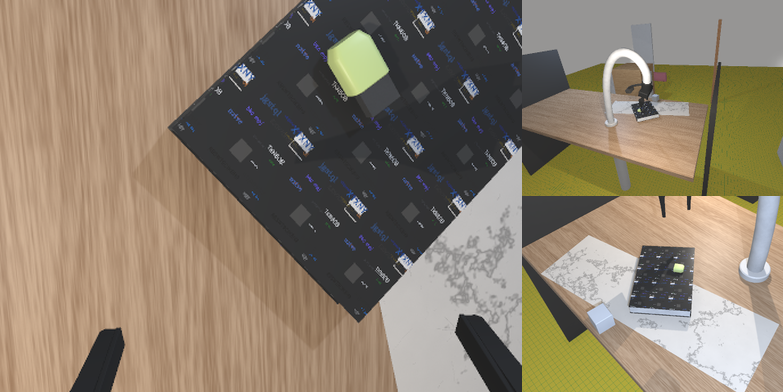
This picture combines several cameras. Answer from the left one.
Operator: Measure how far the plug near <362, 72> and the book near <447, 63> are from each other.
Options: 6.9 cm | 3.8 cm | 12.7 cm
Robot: 6.9 cm
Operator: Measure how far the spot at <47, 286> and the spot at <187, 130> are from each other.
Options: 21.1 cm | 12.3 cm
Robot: 12.3 cm
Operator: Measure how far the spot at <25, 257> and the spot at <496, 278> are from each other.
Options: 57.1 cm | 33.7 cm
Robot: 33.7 cm
